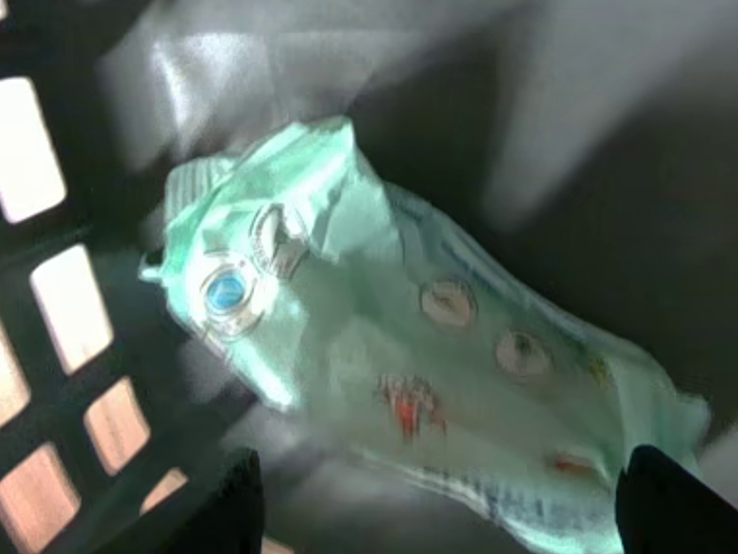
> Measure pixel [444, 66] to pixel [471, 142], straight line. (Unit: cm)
Roughly 1.5cm.
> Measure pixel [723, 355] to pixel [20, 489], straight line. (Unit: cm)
Roughly 14.7cm.
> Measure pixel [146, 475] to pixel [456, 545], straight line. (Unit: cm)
Roughly 8.2cm.
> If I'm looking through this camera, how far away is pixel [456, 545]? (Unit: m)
Roughly 0.165m.
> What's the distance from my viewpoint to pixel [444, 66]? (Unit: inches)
Roughly 4.6in.
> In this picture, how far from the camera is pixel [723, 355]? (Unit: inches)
Roughly 4.9in.
